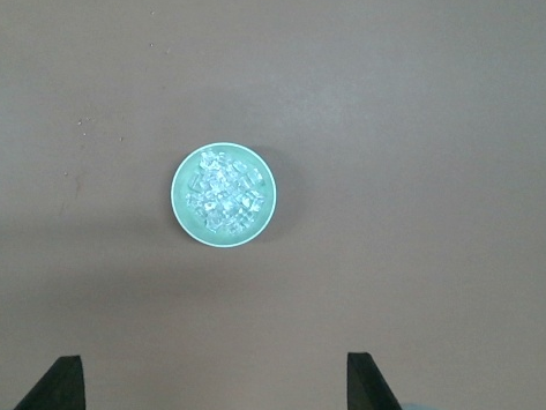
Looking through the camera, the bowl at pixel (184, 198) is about 59.3 cm away.
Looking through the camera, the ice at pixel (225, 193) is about 59.9 cm away.
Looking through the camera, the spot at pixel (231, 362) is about 65.4 cm away.
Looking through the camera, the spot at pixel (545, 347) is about 67.9 cm away.
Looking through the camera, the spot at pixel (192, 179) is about 59.3 cm away.
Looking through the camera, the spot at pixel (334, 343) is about 66.0 cm away.
